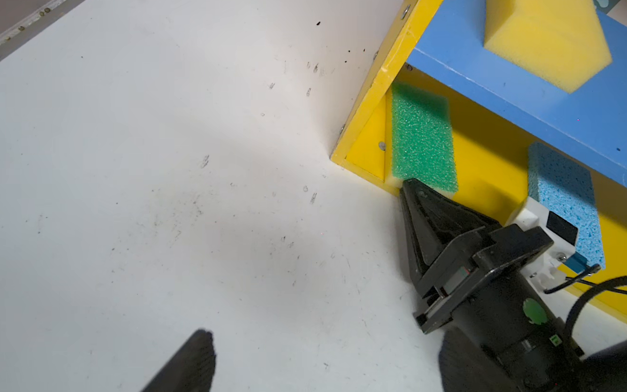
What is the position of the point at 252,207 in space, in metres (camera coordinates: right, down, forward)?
(-0.051, 0.008, 0.276)

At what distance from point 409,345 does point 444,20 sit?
0.23 m

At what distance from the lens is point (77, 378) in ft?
0.68

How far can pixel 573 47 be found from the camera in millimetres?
186

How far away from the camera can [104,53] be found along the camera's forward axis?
29.8 cm

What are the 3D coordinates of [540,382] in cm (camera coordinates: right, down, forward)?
(12.8, 9.7, 18.9)

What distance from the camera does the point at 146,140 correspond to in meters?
0.28

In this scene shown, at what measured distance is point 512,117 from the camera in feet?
0.65

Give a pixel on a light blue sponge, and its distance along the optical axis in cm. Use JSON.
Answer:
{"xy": [564, 196], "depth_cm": 34.1}

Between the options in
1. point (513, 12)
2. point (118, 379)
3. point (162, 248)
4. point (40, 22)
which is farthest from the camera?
point (40, 22)

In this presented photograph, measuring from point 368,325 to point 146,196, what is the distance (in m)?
0.20

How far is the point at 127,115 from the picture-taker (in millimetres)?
280

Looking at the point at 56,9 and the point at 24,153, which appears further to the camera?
the point at 56,9

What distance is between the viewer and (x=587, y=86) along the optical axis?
225 mm

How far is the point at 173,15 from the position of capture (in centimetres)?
33.7

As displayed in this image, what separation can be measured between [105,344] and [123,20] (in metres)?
0.28

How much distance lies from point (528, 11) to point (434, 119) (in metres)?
0.15

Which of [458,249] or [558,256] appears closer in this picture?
[458,249]
